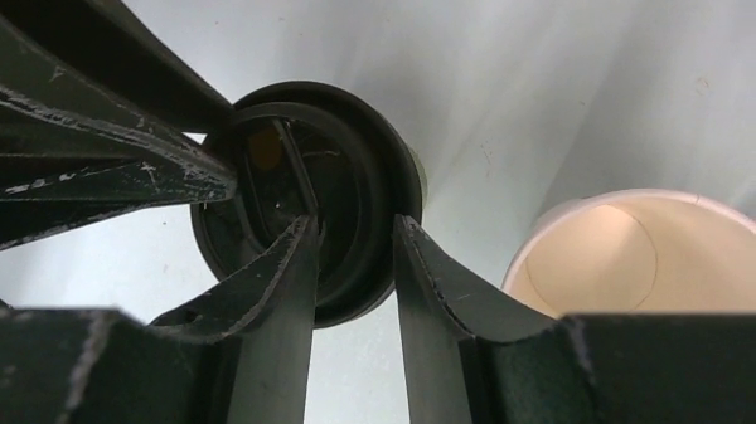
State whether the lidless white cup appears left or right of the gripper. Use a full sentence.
Relative to the end effector, the lidless white cup falls on the right.

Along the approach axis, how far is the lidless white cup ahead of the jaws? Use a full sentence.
To be level with the lidless white cup, the gripper must still advance 4.2 centimeters.

